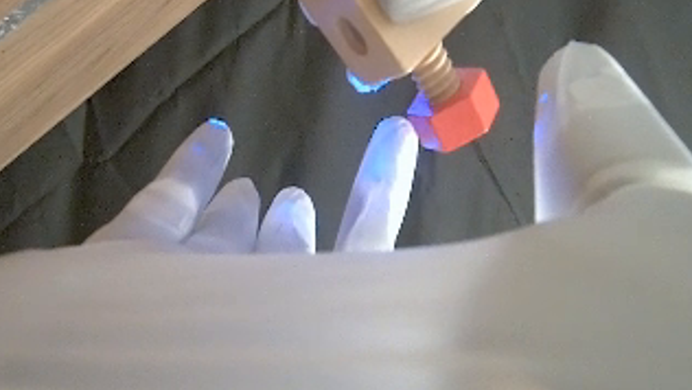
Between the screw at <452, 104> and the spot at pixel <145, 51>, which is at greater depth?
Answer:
Farther: the spot at pixel <145, 51>
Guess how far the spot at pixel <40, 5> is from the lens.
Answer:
About 29.4 cm.
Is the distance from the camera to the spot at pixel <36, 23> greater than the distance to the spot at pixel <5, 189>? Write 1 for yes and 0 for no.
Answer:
0
